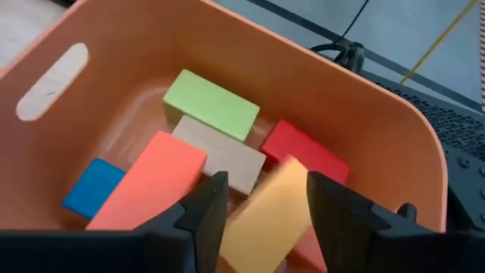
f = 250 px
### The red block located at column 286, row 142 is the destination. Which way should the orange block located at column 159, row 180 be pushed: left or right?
right

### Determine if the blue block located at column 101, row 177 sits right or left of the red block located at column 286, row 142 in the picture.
left

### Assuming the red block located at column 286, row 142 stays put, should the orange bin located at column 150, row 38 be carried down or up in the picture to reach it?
down

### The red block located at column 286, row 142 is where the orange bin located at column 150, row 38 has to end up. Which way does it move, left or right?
right

